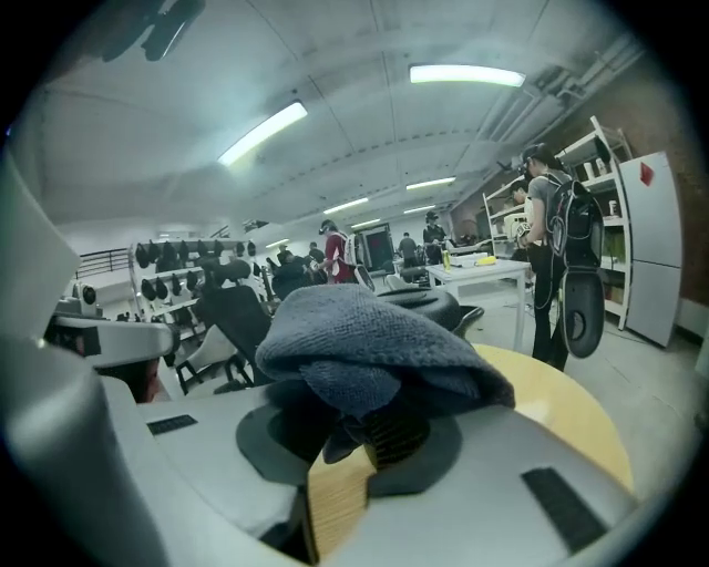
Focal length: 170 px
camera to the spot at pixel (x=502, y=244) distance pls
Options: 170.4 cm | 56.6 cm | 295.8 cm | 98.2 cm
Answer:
295.8 cm
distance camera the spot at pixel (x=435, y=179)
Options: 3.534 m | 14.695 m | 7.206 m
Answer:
3.534 m
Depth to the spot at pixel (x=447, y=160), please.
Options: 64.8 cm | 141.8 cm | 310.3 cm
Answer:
310.3 cm
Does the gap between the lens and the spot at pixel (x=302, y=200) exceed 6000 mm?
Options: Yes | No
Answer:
No
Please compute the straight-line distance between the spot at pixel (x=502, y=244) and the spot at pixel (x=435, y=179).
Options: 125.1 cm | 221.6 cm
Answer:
221.6 cm
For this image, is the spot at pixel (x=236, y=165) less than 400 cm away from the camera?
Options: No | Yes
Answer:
Yes
